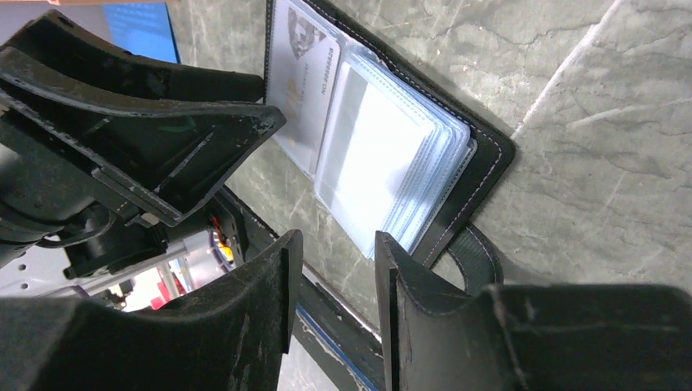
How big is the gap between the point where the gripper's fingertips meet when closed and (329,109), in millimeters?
69

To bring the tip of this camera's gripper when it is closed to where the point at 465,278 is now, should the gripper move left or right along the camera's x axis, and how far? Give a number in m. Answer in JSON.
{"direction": "right", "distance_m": 0.056}

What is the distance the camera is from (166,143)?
183 mm

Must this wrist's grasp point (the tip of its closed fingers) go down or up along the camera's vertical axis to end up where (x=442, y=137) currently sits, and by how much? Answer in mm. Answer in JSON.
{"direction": "up", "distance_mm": 40}

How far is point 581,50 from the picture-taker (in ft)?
0.32

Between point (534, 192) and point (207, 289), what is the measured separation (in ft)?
0.35

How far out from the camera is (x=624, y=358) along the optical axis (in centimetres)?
3.0

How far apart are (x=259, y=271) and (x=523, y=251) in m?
0.10

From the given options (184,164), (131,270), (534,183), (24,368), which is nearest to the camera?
(24,368)

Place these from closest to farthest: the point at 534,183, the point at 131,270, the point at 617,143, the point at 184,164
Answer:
the point at 617,143 → the point at 534,183 → the point at 184,164 → the point at 131,270

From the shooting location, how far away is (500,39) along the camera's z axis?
114 millimetres

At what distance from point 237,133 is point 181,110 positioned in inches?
1.24

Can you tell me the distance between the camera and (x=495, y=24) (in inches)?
4.48

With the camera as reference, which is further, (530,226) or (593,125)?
(530,226)

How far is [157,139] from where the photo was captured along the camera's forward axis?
0.18 m

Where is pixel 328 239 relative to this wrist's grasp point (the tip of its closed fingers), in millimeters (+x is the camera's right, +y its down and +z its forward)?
(-11, 14, 103)

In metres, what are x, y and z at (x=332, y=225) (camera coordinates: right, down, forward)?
(-0.013, 0.021, 0.241)

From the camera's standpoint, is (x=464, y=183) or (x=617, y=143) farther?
(x=464, y=183)

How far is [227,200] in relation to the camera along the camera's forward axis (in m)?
0.40

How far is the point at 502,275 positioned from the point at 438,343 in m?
0.11

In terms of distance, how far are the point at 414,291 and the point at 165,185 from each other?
0.16 m

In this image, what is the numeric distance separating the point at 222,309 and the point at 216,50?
0.28m

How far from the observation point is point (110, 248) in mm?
348

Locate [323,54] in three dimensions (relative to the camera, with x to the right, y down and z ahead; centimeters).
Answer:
(-1.4, -6.7, 16.8)

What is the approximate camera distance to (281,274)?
0.11 meters

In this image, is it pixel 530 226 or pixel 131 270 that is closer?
pixel 530 226

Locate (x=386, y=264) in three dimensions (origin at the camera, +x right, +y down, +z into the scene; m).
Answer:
(0.010, 0.021, 0.103)
